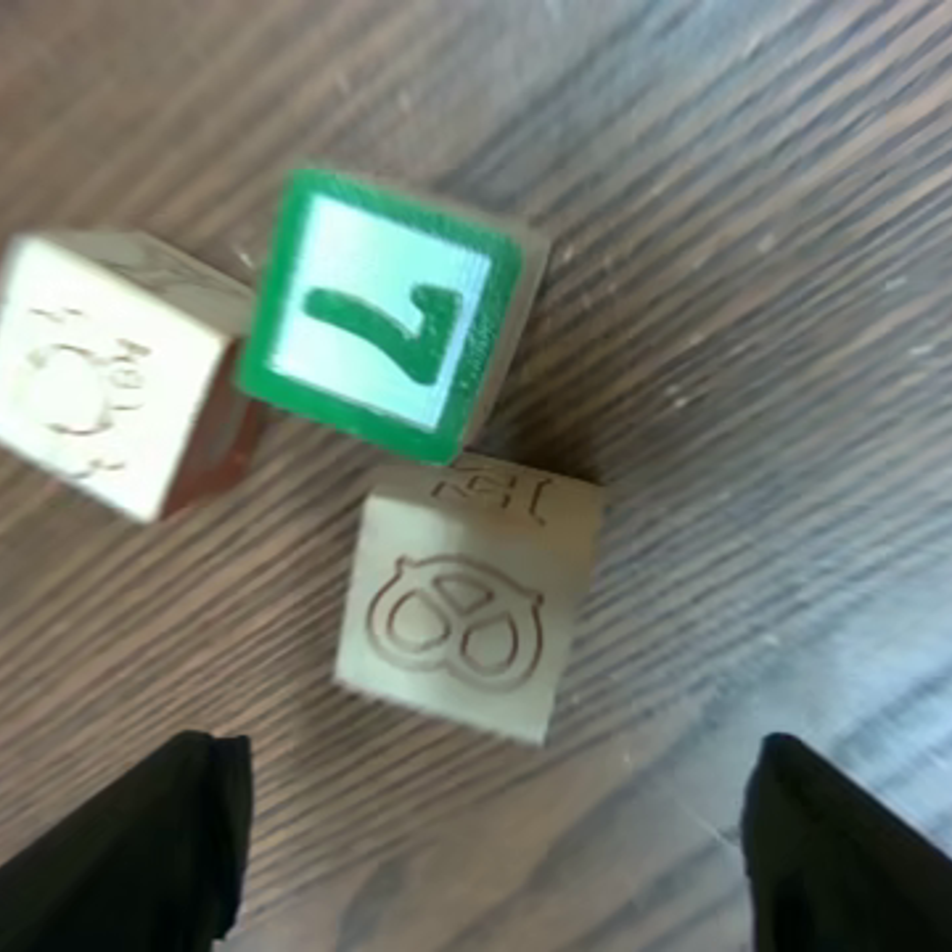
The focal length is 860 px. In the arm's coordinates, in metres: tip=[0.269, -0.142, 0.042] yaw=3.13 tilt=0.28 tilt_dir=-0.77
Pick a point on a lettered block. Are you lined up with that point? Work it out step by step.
Lettered block: at (107, 397)
Where the gripper would land: (490, 692)
Error right in the picture ≈ -0.051 m
Error up in the picture ≈ 0.037 m
Picture right, in the arm's axes = (cos(yaw), sin(yaw)) = (cos(3.13), sin(3.13)) = (-1.000, 0.012)
Picture up, in the arm's axes = (-sin(yaw), cos(yaw)) = (-0.012, -1.000)
Move = error right × picture right + error up × picture up = -0.051 × (-1.000, 0.012) + 0.037 × (-0.012, -1.000) = (0.051, -0.038) m
New position = tip + move = (0.269, -0.142) + (0.051, -0.038) = (0.320, -0.180) m
Length of the move = √(0.051² + (-0.038)²) = 0.064 m
Lined up (within 0.02 m)? 0.064 ≥ 0.02, so no
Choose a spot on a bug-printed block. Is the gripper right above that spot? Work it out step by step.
Bug-printed block: at (477, 538)
Where the gripper would land: (490, 692)
Error right in the picture ≈ -0.002 m
Error up in the picture ≈ 0.021 m
Picture right, in the arm's axes = (cos(yaw), sin(yaw)) = (cos(3.13), sin(3.13)) = (-1.000, 0.012)
Picture up, in the arm's axes = (-sin(yaw), cos(yaw)) = (-0.012, -1.000)
Move = error right × picture right + error up × picture up = -0.002 × (-1.000, 0.012) + 0.021 × (-0.012, -1.000) = (0.002, -0.021) m
New position = tip + move = (0.269, -0.142) + (0.002, -0.021) = (0.271, -0.163) m
Length of the move = √(0.002² + (-0.021)²) = 0.021 m
Lined up (within 0.02 m)? 0.021 ≥ 0.02, so no
